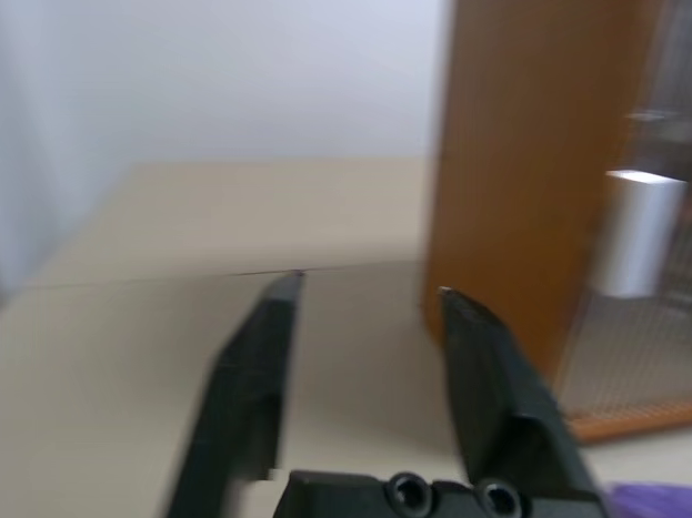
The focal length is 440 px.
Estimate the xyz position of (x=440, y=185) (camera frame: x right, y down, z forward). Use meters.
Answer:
(0.060, -0.047, 0.282)

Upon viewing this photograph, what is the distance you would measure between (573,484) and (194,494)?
53 mm

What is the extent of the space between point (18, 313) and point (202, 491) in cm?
37.0

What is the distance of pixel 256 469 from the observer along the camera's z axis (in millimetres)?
69

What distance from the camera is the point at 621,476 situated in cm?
21.1

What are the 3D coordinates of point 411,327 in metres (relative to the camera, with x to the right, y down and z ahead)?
(0.046, 0.049, 0.314)

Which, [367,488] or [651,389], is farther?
[651,389]

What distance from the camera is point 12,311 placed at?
0.338 meters

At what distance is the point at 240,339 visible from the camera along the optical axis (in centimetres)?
7.9

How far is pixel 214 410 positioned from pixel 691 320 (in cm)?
23.2

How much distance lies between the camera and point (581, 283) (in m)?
0.172

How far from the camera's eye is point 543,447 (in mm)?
68

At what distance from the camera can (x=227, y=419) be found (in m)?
0.062

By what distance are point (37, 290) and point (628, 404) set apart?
434 millimetres

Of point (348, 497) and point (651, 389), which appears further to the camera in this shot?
point (651, 389)

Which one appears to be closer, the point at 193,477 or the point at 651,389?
the point at 193,477

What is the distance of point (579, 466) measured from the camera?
6.6cm

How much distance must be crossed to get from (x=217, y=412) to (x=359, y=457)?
0.178 metres

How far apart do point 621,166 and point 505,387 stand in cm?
11.4

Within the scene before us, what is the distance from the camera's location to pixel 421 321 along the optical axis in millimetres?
319

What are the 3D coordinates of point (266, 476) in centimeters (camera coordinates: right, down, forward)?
(-1.5, 4.0, 7.9)
